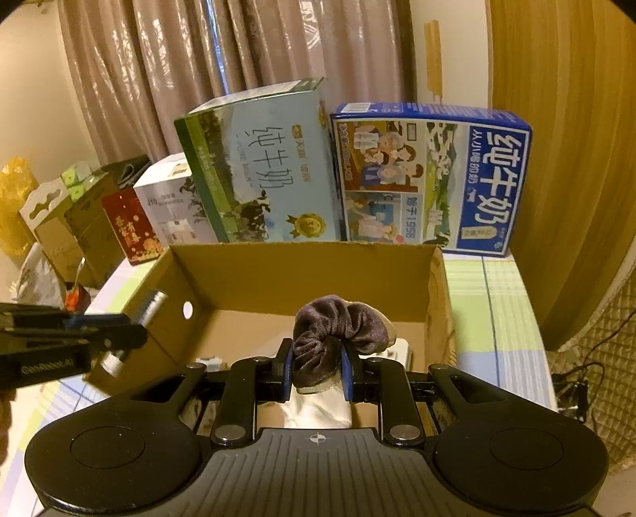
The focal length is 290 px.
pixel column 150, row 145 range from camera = 129.6 centimetres
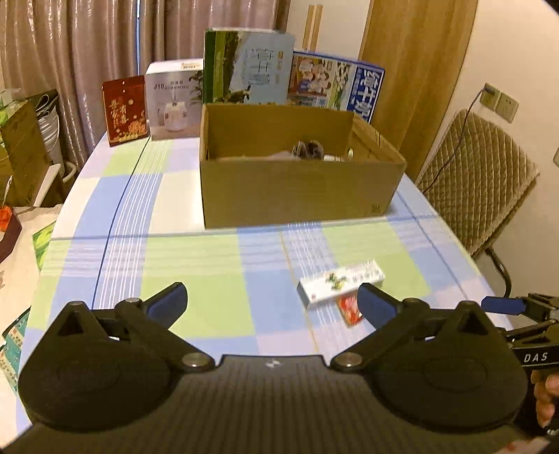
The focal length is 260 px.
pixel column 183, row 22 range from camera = 104.5 centimetres
